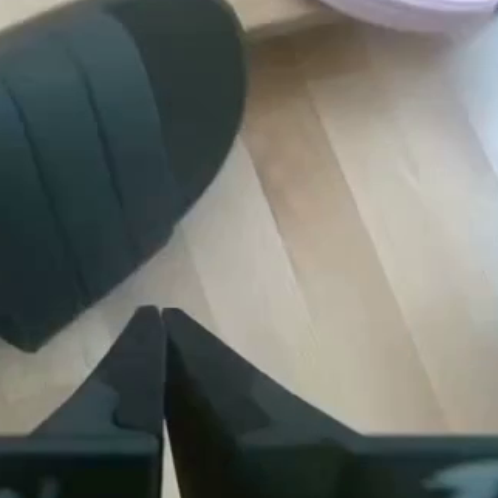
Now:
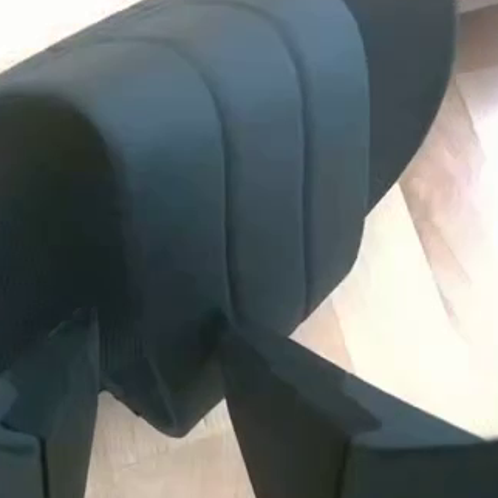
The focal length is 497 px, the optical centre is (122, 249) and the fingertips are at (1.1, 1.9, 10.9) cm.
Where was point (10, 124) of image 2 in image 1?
out of view
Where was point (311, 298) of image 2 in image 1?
[138, 258]
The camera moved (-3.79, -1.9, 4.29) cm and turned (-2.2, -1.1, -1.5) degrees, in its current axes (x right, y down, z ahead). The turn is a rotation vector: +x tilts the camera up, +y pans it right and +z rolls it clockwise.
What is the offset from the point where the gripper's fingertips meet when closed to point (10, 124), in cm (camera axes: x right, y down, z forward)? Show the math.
Match in image 1: out of view, so can't triangulate
Estimated depth ≈ 9.6 cm
Right of the camera = (x − centre x) × depth ÷ focal length = (10 − 122) × 9.6 ÷ 497 = -2.2 cm
Down from the camera = (y − centre y) × depth ÷ focal length = (124 − 249) × 9.6 ÷ 497 = -2.4 cm
Offset = (right, down, depth) − fingertips = (-2.2, -2.4, 9.6) − (1.1, 1.9, 10.9) = (-3.3, -4.3, -1.3) cm
If I closed now, would that point be between the fingertips? no
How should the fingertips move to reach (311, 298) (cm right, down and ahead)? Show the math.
Match in image 1: (138, 258)
Lens distortion: small
Corrected for the turn = (138, 258) rotated by (2.2, 1.1, 1.5) degrees = (148, 239)
Parallax in x = 148 − 311 = -163 px
Pixels from centre = 148 − 122 = 26 px
Depth = (focal length × move right − pixels from centre × move ahead) ÷ parallax = (497 × (-3.79) − 26 × 4.29) ÷ (-163) = (-1883.63 − 111.54) ÷ (-163) = -1995.17 ÷ (-163) = 12.2 cm
Right of the camera = (x − centre x) × depth ÷ focal length = (311 − 122) × 12.2 ÷ 497 = 4.6 cm
Down from the camera = (y − centre y) × depth ÷ focal length = (298 − 249) × 12.2 ÷ 497 = 1.2 cm
Offset = (right, down, depth) − fingertips = (4.6, 1.2, 12.2) − (1.1, 1.9, 10.9) = (3.5, -0.7, 1.3) cm
If I closed now, would that point be between the fingertips? maybe
